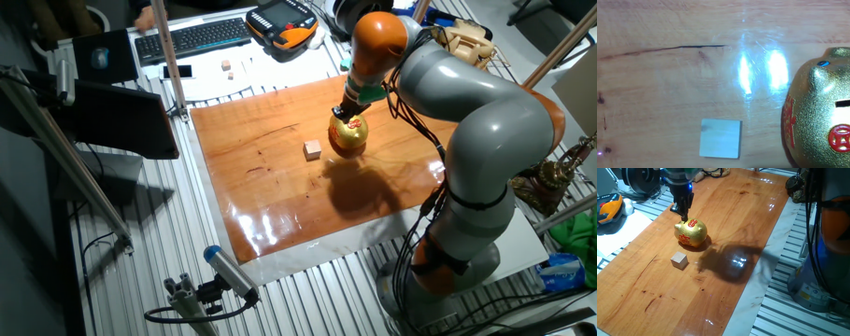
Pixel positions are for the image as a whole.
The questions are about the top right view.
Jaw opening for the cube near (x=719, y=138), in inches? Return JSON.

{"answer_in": 2.0}

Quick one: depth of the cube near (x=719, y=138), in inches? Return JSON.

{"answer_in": 14.8}

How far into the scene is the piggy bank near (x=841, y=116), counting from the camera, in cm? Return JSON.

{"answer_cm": 29.8}

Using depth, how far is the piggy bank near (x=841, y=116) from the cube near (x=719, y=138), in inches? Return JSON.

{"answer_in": 6.2}

